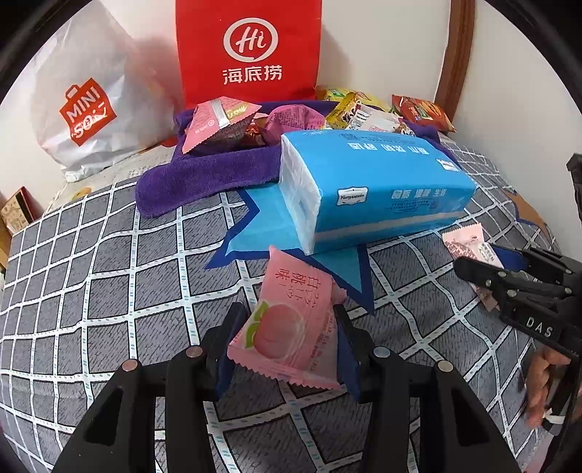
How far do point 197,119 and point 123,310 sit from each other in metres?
0.176

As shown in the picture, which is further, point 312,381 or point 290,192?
point 290,192

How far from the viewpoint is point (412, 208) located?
13.8 cm

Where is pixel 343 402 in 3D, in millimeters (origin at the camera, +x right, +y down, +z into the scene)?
(28, 73, 89)

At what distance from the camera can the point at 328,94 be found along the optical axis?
348 mm

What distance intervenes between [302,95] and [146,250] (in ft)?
1.133

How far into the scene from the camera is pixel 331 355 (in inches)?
3.60

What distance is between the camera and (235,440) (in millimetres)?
74

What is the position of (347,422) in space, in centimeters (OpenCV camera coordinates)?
(2.9, 8.0, 8.1)

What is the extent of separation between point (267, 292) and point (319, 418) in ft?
0.219

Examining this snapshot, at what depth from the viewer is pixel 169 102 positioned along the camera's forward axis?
0.275m

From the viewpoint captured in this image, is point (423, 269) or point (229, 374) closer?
point (229, 374)

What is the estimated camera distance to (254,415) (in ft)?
0.276

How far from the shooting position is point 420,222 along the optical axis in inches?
6.11

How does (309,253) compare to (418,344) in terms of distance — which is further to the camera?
(309,253)

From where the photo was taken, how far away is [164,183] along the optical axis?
0.546 feet

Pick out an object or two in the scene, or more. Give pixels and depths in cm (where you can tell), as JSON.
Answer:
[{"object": "grey checked bed", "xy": [109, 262], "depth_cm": 13.9}, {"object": "peach packet", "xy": [287, 320], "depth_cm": 9.5}, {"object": "white bag", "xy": [87, 106]}, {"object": "red bag", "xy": [249, 51]}]

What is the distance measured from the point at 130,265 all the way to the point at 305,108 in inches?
8.58
